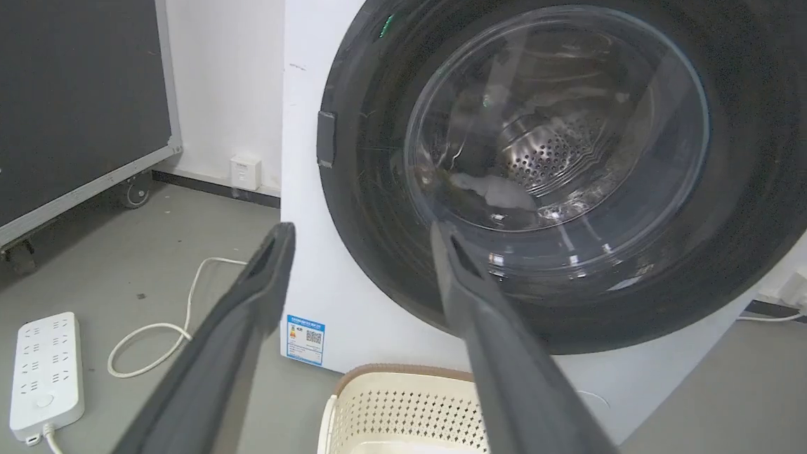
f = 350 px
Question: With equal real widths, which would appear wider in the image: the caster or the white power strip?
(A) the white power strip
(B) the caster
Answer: A

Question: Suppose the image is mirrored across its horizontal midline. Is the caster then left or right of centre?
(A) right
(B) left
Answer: B

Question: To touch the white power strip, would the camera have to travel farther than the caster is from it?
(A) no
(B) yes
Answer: A

